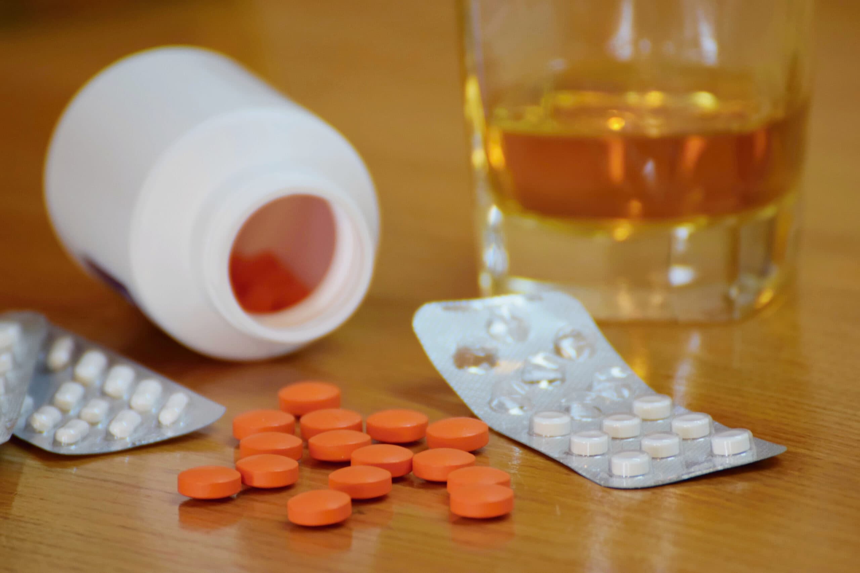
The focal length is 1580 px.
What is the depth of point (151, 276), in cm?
28.4
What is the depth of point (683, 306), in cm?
30.9
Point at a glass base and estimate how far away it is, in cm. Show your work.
Location: (643, 260)
Edge pixels: (481, 258), (790, 266)
Size in pixels = √((790 − 481)² + (266 − 258)²) = 309 px
Real size ≈ 6.1 cm
Distance from the camera = focal length × real size / size in pixels = 1580 × 6.1 / 309 = 31.2 cm
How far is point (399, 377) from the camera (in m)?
0.292
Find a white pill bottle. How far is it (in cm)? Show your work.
Location: (210, 199)
Edge pixels: (65, 109), (362, 297)
Size in pixels = √((362 − 65)² + (297 − 109)²) = 352 px
Real size ≈ 6.5 cm
Distance from the camera = focal length × real size / size in pixels = 1580 × 6.5 / 352 = 29.2 cm
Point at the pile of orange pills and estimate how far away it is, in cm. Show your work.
Location: (358, 451)
Edge pixels: (182, 472), (510, 477)
Size in pixels = √((510 − 182)² + (477 − 472)²) = 328 px
Real size ≈ 5.2 cm
Distance from the camera = focal length × real size / size in pixels = 1580 × 5.2 / 328 = 25.0 cm
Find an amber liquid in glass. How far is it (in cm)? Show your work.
Location: (639, 191)
Edge pixels: (479, 184), (794, 202)
Size in pixels = √((794 − 479)² + (202 − 184)²) = 316 px
Real size ≈ 6.1 cm
Distance from the camera = focal length × real size / size in pixels = 1580 × 6.1 / 316 = 30.5 cm
